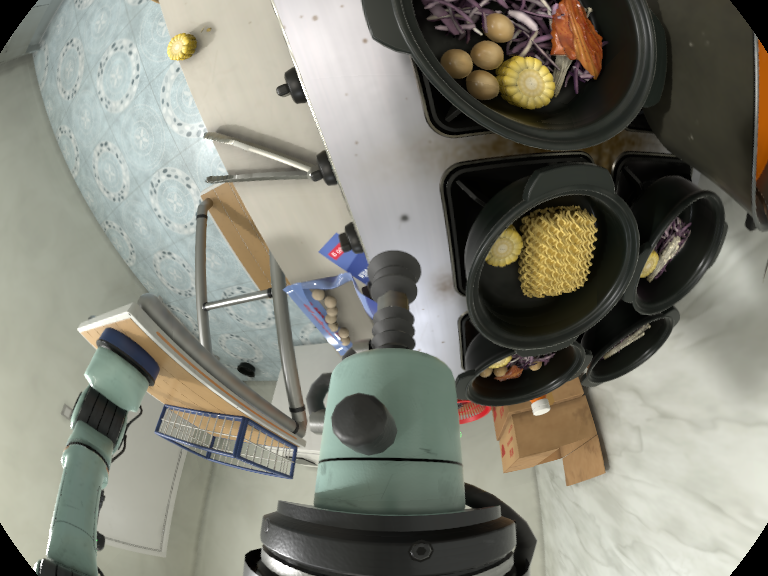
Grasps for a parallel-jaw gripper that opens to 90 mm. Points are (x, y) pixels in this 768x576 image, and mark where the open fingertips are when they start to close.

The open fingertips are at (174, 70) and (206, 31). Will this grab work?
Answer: Yes

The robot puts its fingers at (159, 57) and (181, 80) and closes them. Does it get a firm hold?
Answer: No

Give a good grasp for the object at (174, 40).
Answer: [[181, 66], [190, 27]]

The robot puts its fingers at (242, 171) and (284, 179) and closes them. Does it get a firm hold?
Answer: No

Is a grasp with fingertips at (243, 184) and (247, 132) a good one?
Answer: Yes

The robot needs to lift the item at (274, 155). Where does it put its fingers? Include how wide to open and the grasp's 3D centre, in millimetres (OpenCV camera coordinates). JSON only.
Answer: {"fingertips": [[249, 185], [262, 137]], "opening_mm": 83, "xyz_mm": [-193, -188, 345]}

